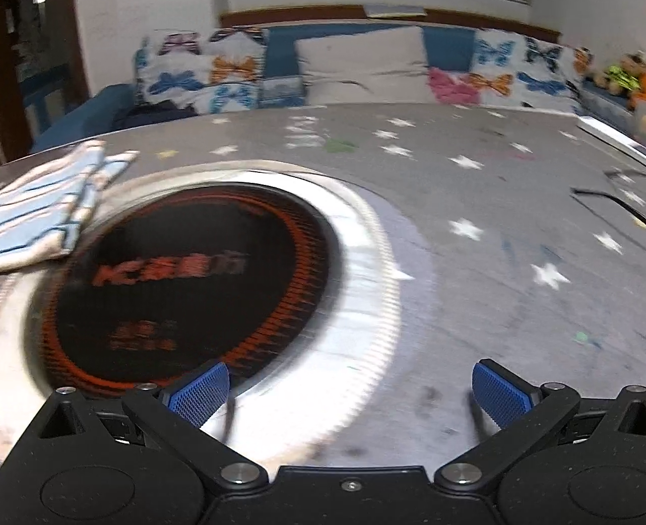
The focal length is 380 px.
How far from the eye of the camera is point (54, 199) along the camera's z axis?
308 millimetres

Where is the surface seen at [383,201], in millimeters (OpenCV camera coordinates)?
(48, -49, 296)

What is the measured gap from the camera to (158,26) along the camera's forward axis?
62.32 inches

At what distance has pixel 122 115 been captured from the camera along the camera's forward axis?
141.7 cm

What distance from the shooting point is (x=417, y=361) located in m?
0.18

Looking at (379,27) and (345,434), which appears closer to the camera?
(345,434)

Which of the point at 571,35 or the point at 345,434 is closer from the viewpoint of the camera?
the point at 345,434

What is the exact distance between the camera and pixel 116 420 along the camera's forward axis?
77 mm

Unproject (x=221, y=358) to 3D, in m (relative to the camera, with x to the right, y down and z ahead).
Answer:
(-0.054, 0.050, 0.189)

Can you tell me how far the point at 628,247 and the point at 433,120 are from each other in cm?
29.7

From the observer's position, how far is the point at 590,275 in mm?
216

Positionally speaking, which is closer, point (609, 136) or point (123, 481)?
point (123, 481)

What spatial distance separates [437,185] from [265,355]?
213 mm

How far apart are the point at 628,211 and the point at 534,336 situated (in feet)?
0.75

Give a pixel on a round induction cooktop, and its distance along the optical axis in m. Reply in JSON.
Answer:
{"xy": [190, 284], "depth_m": 0.234}

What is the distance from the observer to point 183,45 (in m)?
1.45

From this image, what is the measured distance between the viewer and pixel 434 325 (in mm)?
196

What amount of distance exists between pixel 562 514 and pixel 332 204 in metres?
0.28
